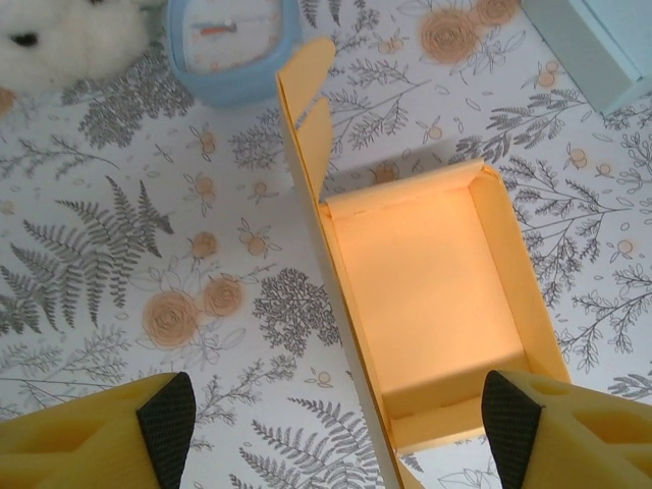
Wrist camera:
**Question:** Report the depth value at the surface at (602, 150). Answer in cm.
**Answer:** Relative to the camera, the surface at (602, 150) sits at a depth of 27.4 centimeters.

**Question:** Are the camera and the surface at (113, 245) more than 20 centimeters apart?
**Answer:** yes

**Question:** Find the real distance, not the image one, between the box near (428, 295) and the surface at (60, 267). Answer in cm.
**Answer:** The distance separating the box near (428, 295) and the surface at (60, 267) is roughly 27.0 centimeters.

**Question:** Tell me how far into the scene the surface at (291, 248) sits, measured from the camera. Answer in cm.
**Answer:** From where the picture was taken, the surface at (291, 248) is about 28.2 centimeters away.

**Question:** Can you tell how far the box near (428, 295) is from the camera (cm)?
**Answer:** The distance from the camera to the box near (428, 295) is 26.8 centimeters.

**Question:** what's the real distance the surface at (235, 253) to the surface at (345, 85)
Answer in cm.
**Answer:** The surface at (235, 253) and the surface at (345, 85) sit about 14.9 centimeters from each other.

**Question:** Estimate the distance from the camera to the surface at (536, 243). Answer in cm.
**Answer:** The estimated depth of the surface at (536, 243) from the camera is 26.9 centimeters.

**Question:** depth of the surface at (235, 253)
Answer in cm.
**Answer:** The surface at (235, 253) is at a depth of 28.5 centimeters.

